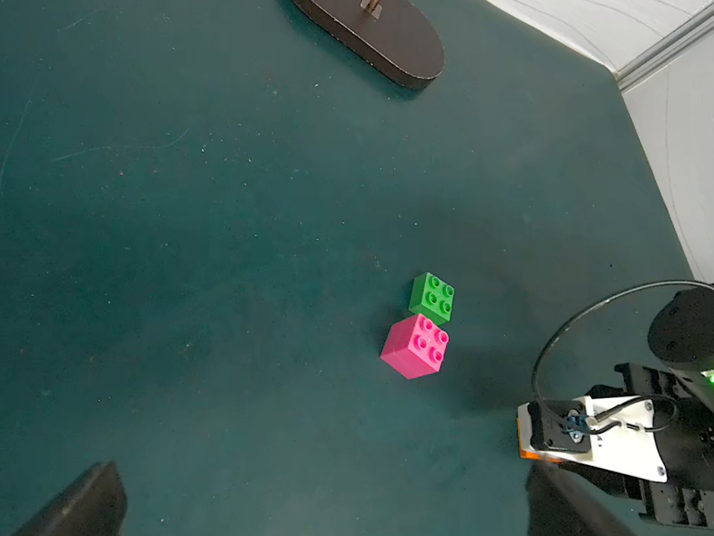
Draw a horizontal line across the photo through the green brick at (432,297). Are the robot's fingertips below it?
Yes.
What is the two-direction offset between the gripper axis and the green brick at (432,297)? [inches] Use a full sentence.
The gripper should go 3.5 inches to the right and 4.8 inches down.
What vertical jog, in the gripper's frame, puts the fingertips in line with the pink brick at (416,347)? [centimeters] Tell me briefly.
It's 12.5 centimeters down.
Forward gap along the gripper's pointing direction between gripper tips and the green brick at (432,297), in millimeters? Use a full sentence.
Depth-wise, along the approach, the green brick at (432,297) lies in front of the fingers by 254 millimeters.
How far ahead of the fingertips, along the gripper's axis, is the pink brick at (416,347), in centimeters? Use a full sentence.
The forward distance from the fingertips along the gripper's pointing direction to the pink brick at (416,347) is 19.7 centimeters.
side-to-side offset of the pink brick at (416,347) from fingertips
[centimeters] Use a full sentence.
Seen from the wrist camera, the pink brick at (416,347) is offset from the fingertips by 6.5 centimeters to the right.
